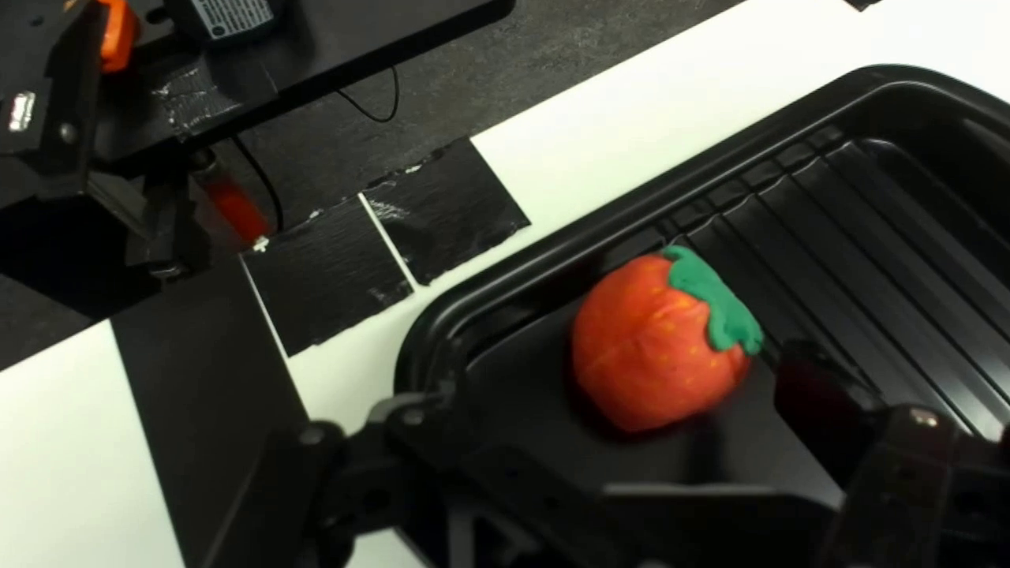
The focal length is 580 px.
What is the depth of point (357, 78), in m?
0.299
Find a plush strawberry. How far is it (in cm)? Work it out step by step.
Pixel: (660, 347)
Endpoints: (592, 401), (724, 284)
Size in pixels = sqrt((724 - 592)**2 + (401 - 284)**2) = 176 px
True size ~ 5.3 cm
Depth = focal length * true size / size in pixels = 580 * 5.3 / 176 = 17.5 cm
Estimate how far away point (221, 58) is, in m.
0.286
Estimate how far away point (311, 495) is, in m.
0.092
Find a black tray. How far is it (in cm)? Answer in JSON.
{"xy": [853, 213], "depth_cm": 22.2}
